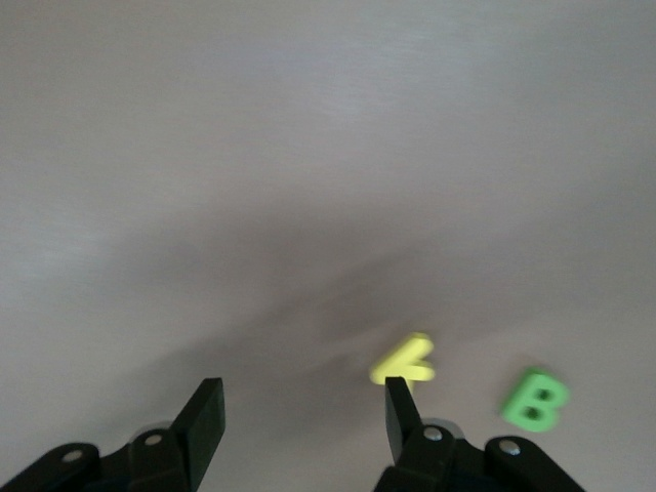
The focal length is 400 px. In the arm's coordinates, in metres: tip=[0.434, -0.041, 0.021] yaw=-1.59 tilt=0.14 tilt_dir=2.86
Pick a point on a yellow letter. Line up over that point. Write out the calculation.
Yellow letter: pixel (404, 362)
Going straight down, the gripper lands at: (310, 354)
Gap right in the picture ~ 0.045 m
Gap up in the picture ~ 0.000 m
Picture right, in the arm's axes = (cos(yaw), sin(yaw)) = (cos(-1.59), sin(-1.59)) = (-0.019, -1.000)
Picture up, in the arm's axes = (-sin(yaw), cos(yaw)) = (1.000, -0.019)
Move = gap right * picture right + gap up * picture up = 0.045 * (-0.019, -1.000) + 0.000 * (1.000, -0.019) = (-0.001, -0.045) m
Target = tip + move = (0.434, -0.041) + (-0.001, -0.045) = (0.433, -0.086) m
Length of the move = sqrt((-0.001)**2 + (-0.045)**2) = 0.045 m
Lined up before moving (within 0.02 m)? 0.045 >= 0.02, so no
